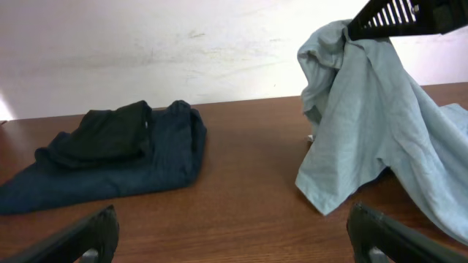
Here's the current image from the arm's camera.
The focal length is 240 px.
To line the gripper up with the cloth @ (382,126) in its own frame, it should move 158 millimeters right and 34 millimeters down.
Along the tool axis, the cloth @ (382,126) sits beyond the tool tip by 158 millimeters.
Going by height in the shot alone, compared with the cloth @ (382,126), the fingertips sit lower.
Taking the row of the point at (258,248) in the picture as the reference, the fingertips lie above it.
